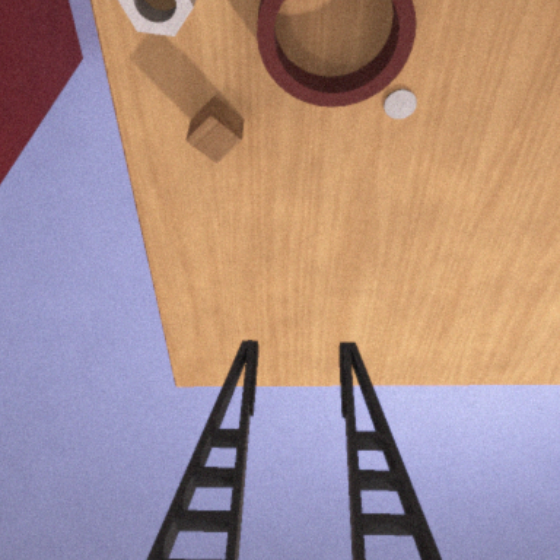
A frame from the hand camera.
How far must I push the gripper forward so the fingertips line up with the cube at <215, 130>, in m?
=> I'd say 0.232 m.
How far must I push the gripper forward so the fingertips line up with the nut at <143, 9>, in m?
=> I'd say 0.248 m.
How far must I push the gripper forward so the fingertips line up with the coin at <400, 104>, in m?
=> I'd say 0.262 m.
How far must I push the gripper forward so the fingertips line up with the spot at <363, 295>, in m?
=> I'd say 0.258 m.
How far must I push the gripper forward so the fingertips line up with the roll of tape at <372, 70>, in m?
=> I'd say 0.251 m.
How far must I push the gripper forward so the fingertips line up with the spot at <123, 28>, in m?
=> I'd say 0.259 m.
